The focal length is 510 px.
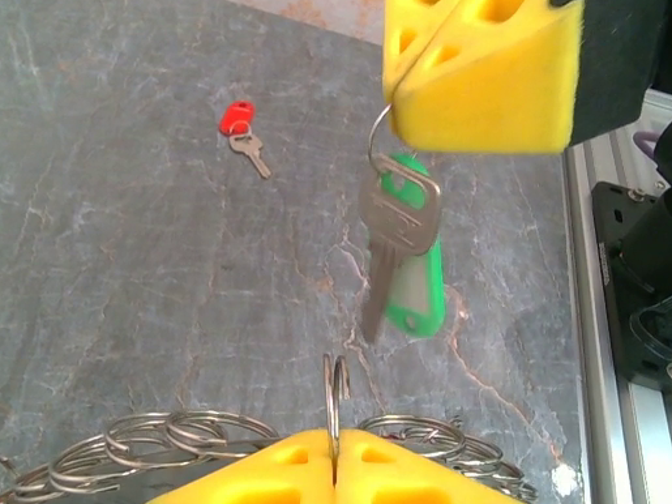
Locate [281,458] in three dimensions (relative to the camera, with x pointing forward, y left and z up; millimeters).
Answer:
(79, 9, -32)

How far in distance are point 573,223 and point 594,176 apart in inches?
3.16

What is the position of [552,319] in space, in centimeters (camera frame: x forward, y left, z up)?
(34.6, -14.6, -4.5)

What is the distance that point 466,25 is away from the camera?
0.348 ft

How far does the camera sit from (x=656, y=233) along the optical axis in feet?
1.125

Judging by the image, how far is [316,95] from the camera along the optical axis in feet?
1.563

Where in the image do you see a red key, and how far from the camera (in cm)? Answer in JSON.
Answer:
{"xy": [238, 119], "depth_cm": 42.6}

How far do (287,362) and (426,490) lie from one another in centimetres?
22.3

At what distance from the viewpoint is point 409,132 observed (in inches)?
4.48

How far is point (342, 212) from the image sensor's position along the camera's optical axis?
0.379m

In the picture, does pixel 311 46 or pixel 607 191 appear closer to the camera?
pixel 607 191

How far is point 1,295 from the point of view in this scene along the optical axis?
282 mm

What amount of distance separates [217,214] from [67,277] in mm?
103

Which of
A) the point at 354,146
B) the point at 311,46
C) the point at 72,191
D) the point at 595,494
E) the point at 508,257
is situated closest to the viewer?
the point at 595,494

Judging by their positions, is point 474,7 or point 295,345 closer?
point 474,7

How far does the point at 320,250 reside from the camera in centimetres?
34.9

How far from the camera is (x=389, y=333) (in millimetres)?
313

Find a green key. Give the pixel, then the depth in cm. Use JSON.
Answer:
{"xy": [410, 264], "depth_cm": 12.4}

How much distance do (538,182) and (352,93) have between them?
0.617 feet
